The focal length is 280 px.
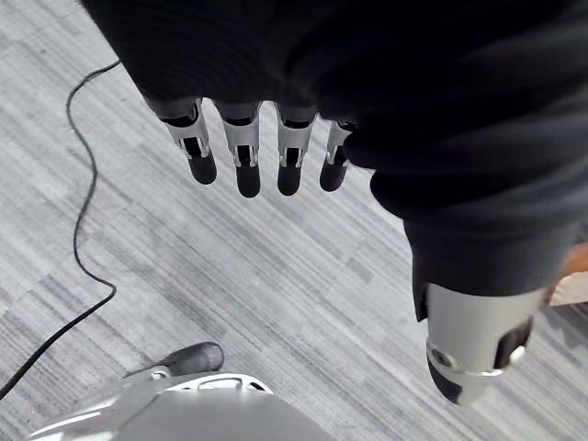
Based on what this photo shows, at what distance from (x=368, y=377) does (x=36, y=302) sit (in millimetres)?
640

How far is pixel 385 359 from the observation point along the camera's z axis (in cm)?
59.8

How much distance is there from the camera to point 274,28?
0.057m

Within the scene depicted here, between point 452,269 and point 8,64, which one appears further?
point 8,64

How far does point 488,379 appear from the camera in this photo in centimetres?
7.8

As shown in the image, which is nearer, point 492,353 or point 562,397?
point 492,353

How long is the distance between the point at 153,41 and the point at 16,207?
0.677 m

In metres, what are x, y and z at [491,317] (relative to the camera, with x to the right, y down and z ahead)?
(0.044, 0.021, 0.065)

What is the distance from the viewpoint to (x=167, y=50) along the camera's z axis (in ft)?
0.233

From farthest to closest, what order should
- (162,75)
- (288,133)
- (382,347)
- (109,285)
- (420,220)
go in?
(382,347) → (109,285) → (288,133) → (162,75) → (420,220)

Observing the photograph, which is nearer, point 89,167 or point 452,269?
point 452,269

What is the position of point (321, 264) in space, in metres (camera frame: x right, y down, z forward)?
(0.044, 0.079, 0.624)

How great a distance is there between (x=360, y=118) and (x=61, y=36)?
91.9 cm

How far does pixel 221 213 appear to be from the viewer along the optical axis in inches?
23.85

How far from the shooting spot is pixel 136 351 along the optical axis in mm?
500

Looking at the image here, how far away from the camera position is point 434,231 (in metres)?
0.061

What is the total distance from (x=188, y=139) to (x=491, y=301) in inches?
5.38

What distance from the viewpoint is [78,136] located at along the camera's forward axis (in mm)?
584

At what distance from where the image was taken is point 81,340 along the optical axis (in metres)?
0.487

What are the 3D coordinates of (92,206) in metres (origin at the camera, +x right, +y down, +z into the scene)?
(-0.415, -0.045, 0.552)

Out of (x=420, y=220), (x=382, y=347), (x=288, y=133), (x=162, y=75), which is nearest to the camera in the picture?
(x=420, y=220)

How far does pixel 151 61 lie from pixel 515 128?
87mm

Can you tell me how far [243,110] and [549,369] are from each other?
0.957 meters
